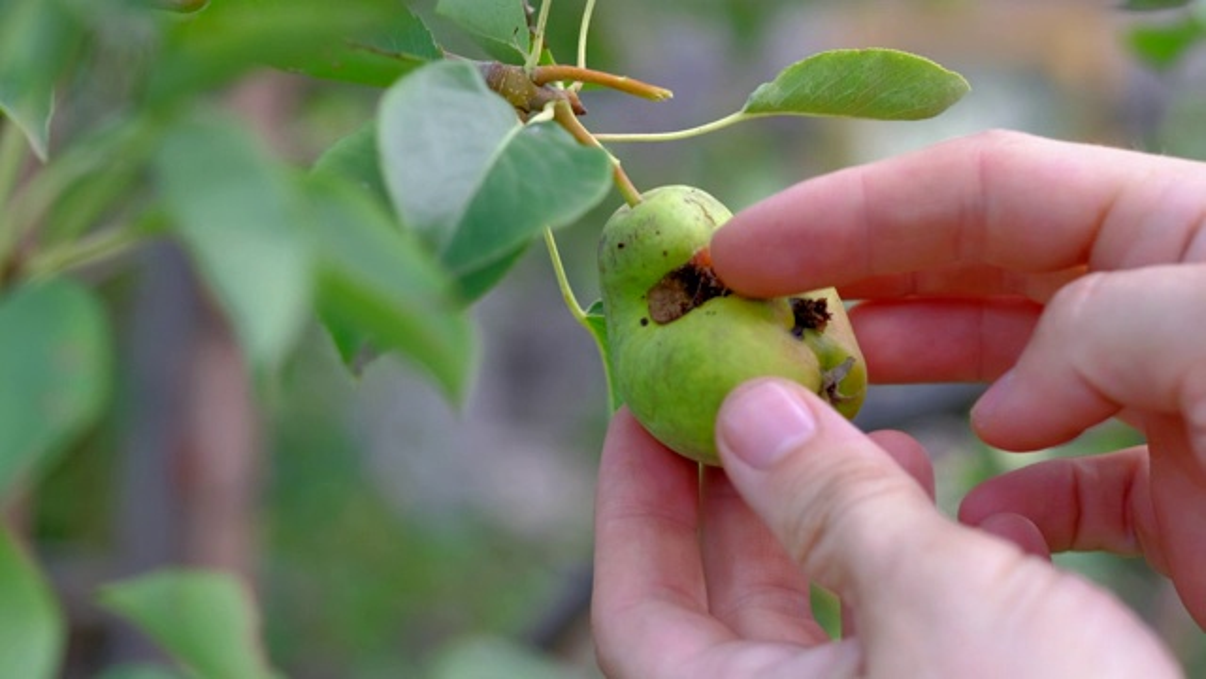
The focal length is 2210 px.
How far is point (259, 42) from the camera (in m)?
0.267
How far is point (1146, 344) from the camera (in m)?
0.383
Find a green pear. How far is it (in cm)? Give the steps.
Pixel: (707, 325)
Edges: (600, 249), (852, 415)
Span in pixels = √((852 - 600)² + (415 - 249)²) = 302 px
Physical span ≈ 5.4 cm
Depth = focal length · physical span / span in pixels = 2210 · 5.4 / 302 = 39.5 cm
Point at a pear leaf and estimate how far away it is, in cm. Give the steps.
Pixel: (479, 168)
Edges: (379, 115), (575, 219)
Span in pixels = √((575 - 379)² + (219 - 115)²) = 222 px
Physical span ≈ 3.1 cm
Depth = focal length · physical span / span in pixels = 2210 · 3.1 / 222 = 30.9 cm
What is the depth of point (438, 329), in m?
0.259
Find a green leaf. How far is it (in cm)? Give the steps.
Pixel: (240, 231)
Edges: (196, 121), (287, 351)
Span in pixels = √((287 - 196)² + (351 - 121)²) = 247 px
Physical span ≈ 2.8 cm
Depth = focal length · physical span / span in pixels = 2210 · 2.8 / 247 = 25.1 cm
